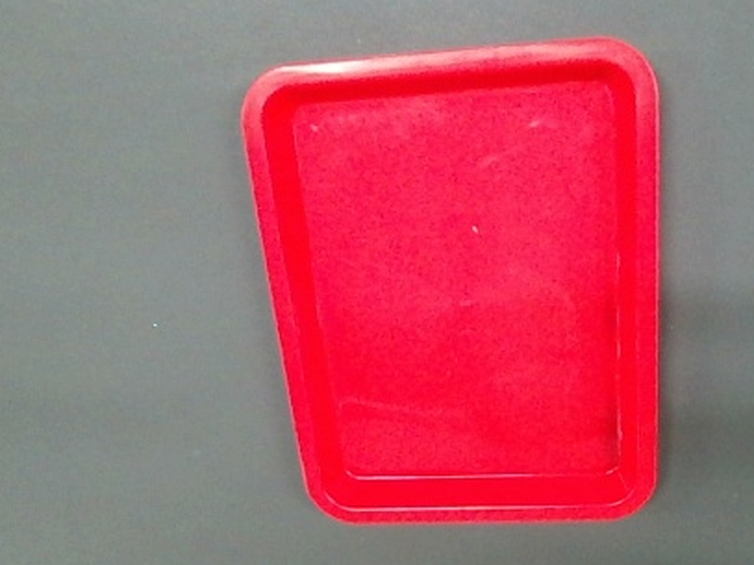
From this photo, how wide is the red tray at column 458, row 200? Answer in meters.
about 0.267 metres
Give me the depth of the red tray at column 458, row 200. Answer in meters.
about 0.497 metres
